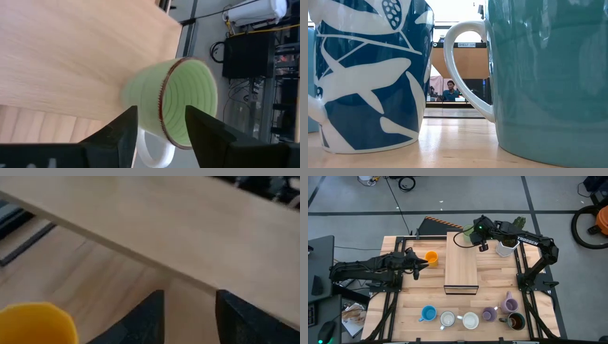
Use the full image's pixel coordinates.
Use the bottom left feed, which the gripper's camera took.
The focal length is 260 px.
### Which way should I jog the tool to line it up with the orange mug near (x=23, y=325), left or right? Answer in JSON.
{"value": "left"}

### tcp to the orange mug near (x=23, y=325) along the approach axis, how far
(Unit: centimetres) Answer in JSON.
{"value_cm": 10.6}

